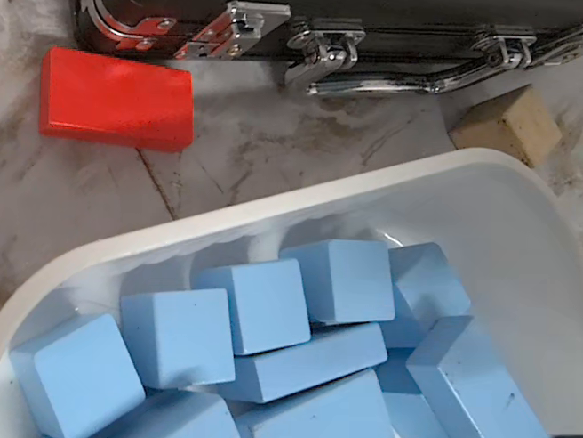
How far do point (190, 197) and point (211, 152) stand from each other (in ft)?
0.071

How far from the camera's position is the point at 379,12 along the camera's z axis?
0.250 m

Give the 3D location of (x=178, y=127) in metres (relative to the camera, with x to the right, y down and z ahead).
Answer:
(-0.044, -0.033, 0.234)

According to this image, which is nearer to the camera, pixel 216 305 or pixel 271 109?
pixel 216 305

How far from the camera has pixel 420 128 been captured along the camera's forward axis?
342 mm

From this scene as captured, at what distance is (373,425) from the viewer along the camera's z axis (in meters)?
0.249

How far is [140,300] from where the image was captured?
20.1cm

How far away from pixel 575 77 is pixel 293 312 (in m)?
0.276

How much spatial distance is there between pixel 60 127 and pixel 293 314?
4.23 inches

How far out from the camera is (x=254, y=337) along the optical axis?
22.3 centimetres

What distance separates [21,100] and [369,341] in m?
0.160

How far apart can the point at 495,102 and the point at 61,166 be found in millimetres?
230

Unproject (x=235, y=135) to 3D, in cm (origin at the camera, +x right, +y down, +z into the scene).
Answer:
(-2.5, -3.4, 27.0)

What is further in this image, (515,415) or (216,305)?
(515,415)

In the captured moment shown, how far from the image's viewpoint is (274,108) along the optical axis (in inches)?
11.21

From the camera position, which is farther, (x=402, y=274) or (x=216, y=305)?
(x=402, y=274)

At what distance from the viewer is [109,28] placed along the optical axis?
0.672 ft

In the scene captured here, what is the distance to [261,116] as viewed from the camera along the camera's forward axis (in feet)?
0.918

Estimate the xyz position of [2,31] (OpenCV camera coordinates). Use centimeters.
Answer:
(-10.8, -6.8, 20.7)

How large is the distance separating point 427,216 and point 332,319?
73 millimetres

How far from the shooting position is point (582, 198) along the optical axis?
41.5 cm
